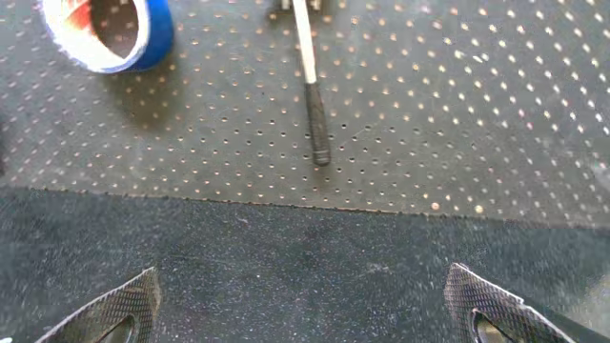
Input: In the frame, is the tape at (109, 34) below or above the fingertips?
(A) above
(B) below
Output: A
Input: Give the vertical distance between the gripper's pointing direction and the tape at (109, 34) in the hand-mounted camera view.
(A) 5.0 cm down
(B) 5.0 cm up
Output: B
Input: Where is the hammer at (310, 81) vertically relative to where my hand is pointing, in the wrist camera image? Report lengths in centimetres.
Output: 0.8 cm up
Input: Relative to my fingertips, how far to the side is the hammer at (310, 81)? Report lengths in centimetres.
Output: 0.2 cm right
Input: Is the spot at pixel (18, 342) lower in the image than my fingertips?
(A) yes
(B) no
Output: A
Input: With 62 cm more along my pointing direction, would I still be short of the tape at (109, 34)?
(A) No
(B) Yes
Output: A
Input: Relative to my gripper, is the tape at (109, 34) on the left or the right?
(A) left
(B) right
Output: A
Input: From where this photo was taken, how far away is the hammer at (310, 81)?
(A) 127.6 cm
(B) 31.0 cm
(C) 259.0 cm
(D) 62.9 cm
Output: B
